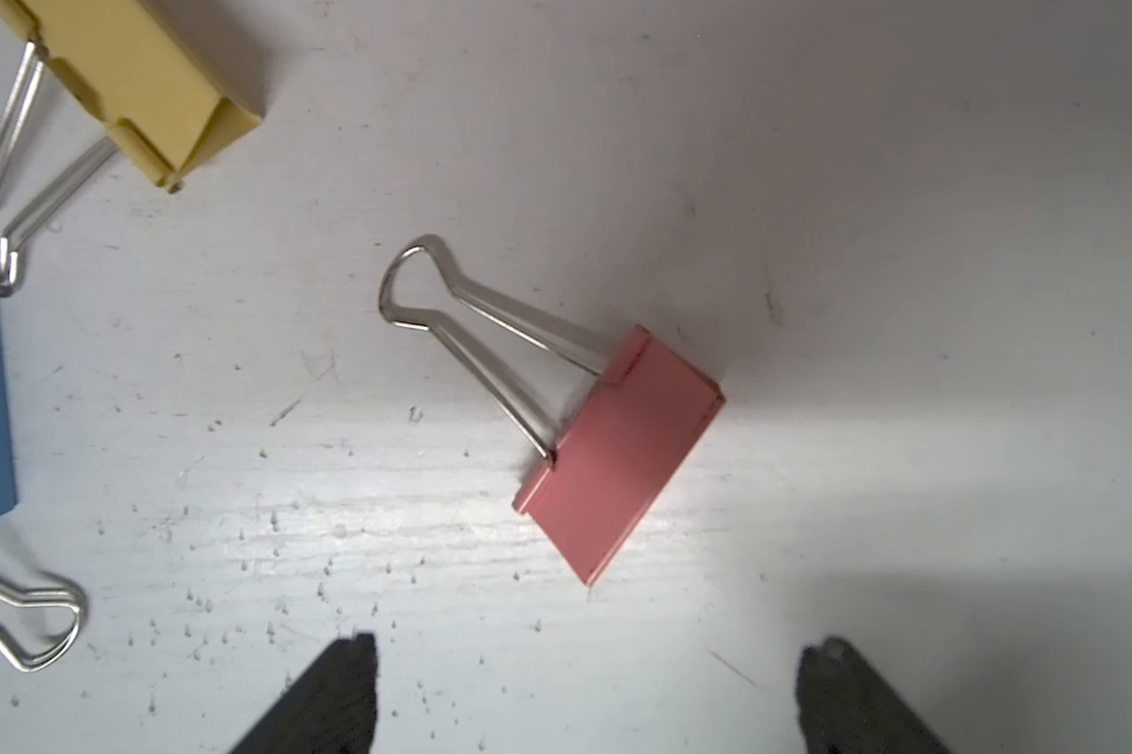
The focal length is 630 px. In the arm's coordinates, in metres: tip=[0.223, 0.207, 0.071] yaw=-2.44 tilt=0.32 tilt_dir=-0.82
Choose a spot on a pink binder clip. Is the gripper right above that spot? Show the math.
Pink binder clip: pixel (652, 403)
Where the gripper would land: (591, 514)
Error right in the picture ≈ 0.014 m
Error up in the picture ≈ 0.024 m
Picture right, in the arm's axes = (cos(yaw), sin(yaw)) = (cos(-2.44), sin(-2.44)) = (-0.764, -0.645)
Picture up, in the arm's axes = (-sin(yaw), cos(yaw)) = (0.645, -0.764)
Move = error right × picture right + error up × picture up = 0.014 × (-0.764, -0.645) + 0.024 × (0.645, -0.764) = (0.005, -0.027) m
New position = tip + move = (0.223, 0.207) + (0.005, -0.027) = (0.228, 0.180) m
Length of the move = √(0.005² + (-0.027)²) = 0.027 m
Lined up (within 0.02 m)? 0.027 ≥ 0.02, so no
